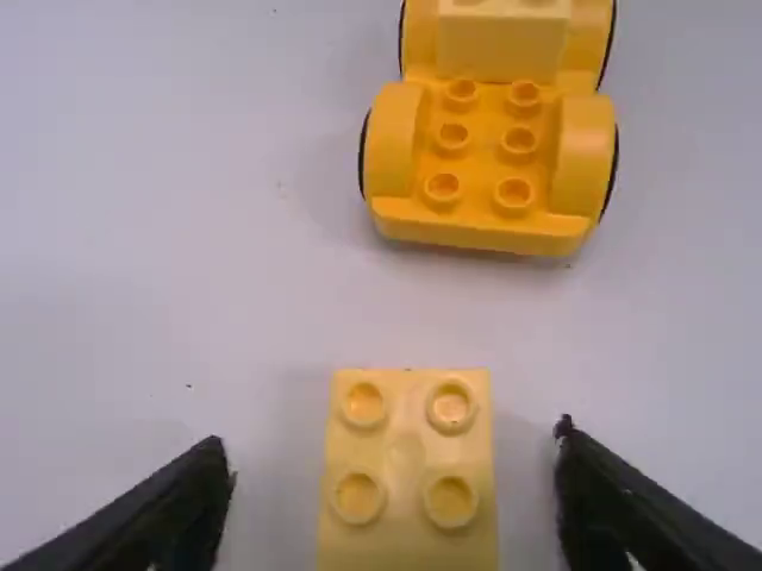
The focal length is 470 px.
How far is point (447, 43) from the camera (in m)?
0.12
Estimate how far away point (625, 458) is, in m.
0.10
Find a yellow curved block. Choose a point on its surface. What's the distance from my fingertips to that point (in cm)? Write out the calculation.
Where the fingertips would meet: at (393, 458), depth ≈ 9.5 cm
Yellow curved block: at (491, 143), depth ≈ 11.5 cm
Ahead = object depth - fingertip depth = 11.5 - 9.5 = 2.0 cm
Right of the fingertips ≈ 2.4 cm
Down from the fingertips ≈ -7.1 cm
Straight-line distance = √(ahead² + right² + down²) = √(2.0² + 2.4² + (-7.1)²) = 7.8 cm
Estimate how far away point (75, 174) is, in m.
0.16
